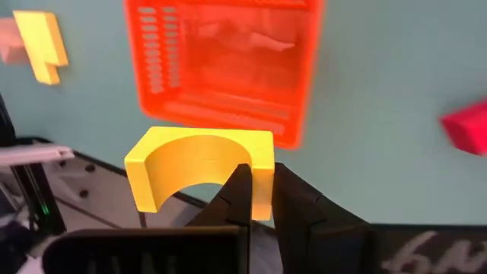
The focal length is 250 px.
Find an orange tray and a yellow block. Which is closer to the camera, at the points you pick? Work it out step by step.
Orange tray: at (224, 50), depth ~ 23.9 cm
Yellow block: at (181, 157), depth ~ 11.7 cm
Compare the depths: 11.7 < 23.9
Closer: yellow block
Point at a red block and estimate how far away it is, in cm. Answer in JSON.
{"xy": [464, 124], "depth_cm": 17.8}
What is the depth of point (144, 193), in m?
0.106
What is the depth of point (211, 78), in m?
0.258
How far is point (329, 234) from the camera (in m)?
0.055
